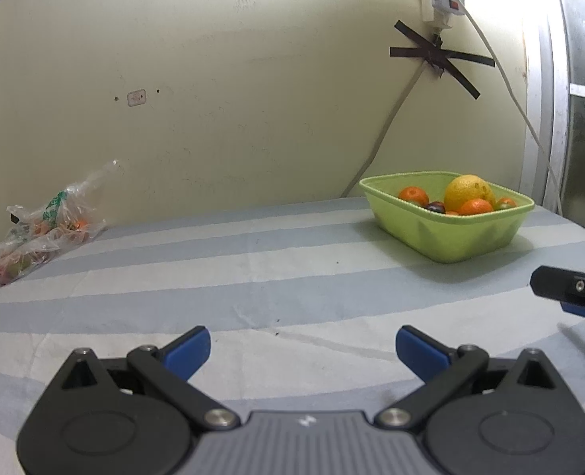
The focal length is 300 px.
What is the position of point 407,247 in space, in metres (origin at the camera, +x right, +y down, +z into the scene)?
(0.123, 0.010, 0.303)

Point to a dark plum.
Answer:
[436,206]

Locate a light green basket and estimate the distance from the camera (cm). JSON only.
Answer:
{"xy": [451, 233], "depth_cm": 23.9}

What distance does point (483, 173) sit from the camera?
0.517m

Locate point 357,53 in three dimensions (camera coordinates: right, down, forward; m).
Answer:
(0.101, -0.305, 0.413)

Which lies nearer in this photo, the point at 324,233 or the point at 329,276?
the point at 329,276

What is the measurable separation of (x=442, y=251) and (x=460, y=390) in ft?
0.712

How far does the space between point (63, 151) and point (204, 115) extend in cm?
28.7

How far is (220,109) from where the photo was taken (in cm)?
43.4

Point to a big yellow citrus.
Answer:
[469, 192]

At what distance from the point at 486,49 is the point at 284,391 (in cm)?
65.7

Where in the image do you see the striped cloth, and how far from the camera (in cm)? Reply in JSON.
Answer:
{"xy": [260, 273], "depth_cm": 28.2}

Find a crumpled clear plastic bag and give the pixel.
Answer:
(41, 233)

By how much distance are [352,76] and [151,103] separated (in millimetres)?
330

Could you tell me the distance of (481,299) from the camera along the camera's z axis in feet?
0.679

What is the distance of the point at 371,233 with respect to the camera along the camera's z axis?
13.71 inches

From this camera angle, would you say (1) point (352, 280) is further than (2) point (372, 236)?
No

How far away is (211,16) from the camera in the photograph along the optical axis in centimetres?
36.5

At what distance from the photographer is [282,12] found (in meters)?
0.375

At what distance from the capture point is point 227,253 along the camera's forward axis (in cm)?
33.1

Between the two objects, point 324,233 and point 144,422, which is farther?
point 324,233

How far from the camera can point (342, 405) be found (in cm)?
14.4
